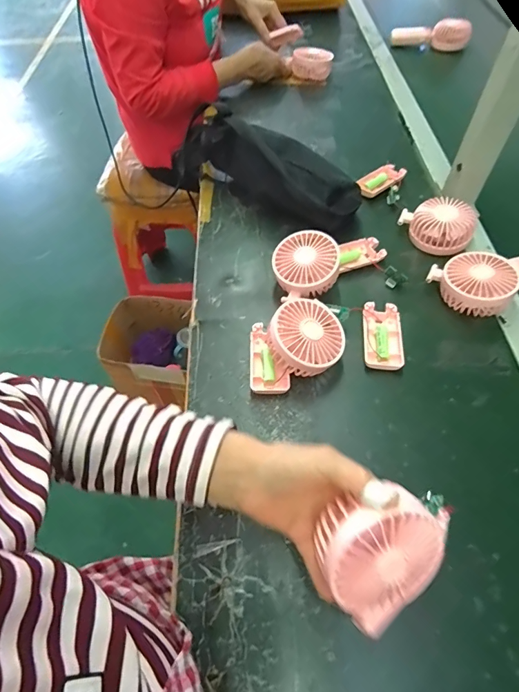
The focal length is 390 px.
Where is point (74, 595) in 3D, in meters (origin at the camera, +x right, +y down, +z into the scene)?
(-0.093, 0.126, 0.197)

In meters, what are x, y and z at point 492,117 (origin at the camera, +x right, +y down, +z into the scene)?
(0.311, -0.305, 0.522)

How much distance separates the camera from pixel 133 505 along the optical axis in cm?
107.8

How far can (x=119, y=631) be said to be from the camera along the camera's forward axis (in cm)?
20.5

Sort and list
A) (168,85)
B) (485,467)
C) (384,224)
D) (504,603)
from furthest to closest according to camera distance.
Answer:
(168,85), (384,224), (485,467), (504,603)

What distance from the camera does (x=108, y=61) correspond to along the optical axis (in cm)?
70.9

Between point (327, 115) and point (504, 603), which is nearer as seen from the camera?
point (504, 603)

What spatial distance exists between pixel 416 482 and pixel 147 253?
1359 millimetres

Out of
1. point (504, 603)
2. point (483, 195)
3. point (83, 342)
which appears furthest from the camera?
point (83, 342)

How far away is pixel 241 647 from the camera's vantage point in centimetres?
33.3

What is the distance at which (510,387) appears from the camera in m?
0.457

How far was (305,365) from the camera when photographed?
430mm

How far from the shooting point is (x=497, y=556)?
0.364 m

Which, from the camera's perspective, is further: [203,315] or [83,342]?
[83,342]

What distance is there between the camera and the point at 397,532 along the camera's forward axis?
0.264 metres

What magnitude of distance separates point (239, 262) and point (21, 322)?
4.310 feet

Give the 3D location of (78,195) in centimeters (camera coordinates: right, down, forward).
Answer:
(-76.4, -63.3, 165.1)

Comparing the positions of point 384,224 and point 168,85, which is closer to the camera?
point 384,224

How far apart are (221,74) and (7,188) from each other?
4.506 feet

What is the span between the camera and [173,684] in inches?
8.40

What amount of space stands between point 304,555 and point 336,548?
0.057 meters

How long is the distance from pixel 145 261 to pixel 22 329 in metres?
0.549

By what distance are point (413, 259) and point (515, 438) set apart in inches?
10.98
